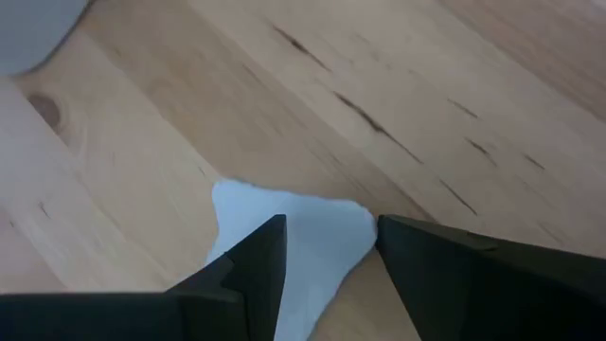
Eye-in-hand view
nearer item, the spot at column 134, row 174 vs the spot at column 513, row 34 = spot at column 513, row 34
depth of the white paper scrap located at column 317, row 237 (inches) = 4.1
closer: the spot at column 568, row 217 or the spot at column 267, row 47 = spot at column 568, row 217
estimated depth of the spot at column 217, row 237 (inches) = 4.4
the spot at column 167, row 121 depth (from camera) (inches) = 4.7
the spot at column 390, row 130 distance to camera (inches) = 4.0
distance from the spot at column 390, row 130 to the white paper scrap located at column 317, row 237 (inches) = 1.7
